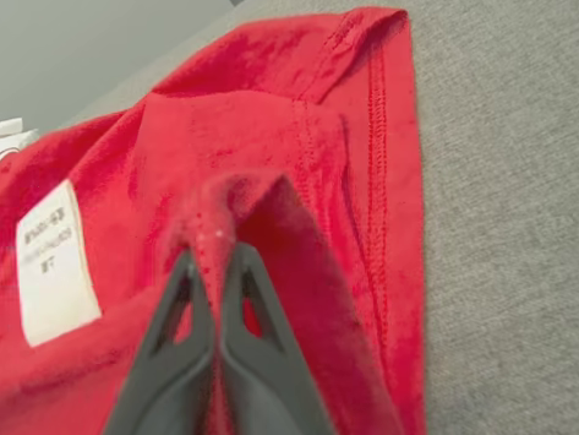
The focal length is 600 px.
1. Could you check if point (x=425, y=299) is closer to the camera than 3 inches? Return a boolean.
false
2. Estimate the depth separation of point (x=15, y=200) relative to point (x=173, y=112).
2.3 inches
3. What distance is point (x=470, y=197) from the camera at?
7.7 inches
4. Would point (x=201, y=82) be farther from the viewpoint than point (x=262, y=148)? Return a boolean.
true
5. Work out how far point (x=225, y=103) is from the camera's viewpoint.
10.1 inches
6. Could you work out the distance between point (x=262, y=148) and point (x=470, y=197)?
3.0 inches
